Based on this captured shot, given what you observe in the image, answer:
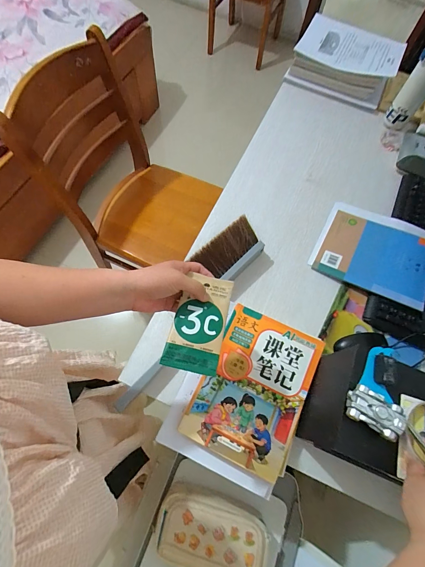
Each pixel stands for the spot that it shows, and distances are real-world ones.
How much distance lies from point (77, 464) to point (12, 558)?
0.075m

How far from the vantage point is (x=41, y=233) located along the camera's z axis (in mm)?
1318

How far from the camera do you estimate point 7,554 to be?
184 millimetres

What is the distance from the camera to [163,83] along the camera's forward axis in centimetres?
208.2

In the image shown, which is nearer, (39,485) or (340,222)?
(39,485)

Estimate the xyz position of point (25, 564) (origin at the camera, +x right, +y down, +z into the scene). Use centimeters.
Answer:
(-12.5, 18.8, 19.0)

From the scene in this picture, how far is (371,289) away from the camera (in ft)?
2.050

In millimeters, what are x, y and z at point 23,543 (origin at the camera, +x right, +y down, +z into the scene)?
(-129, 178, 195)

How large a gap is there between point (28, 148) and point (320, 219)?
0.794 meters

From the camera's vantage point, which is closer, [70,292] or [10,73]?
[70,292]

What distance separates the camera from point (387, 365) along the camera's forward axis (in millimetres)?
399

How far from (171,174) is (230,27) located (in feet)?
5.547

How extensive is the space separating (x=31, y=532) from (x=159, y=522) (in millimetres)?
465

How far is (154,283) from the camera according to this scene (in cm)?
36.5

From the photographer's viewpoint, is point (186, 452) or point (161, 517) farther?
point (161, 517)

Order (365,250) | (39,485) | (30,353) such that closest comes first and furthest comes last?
(39,485) → (30,353) → (365,250)

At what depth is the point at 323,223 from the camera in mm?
710

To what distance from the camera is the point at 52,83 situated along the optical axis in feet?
2.530

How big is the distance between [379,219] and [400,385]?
45.3cm

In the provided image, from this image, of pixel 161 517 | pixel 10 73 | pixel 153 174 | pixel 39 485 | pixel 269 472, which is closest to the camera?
pixel 39 485

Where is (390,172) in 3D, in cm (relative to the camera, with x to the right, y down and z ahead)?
(48.1, -30.0, 77.4)

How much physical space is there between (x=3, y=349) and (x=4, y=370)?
21 millimetres

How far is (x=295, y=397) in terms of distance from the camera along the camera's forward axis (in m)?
0.519
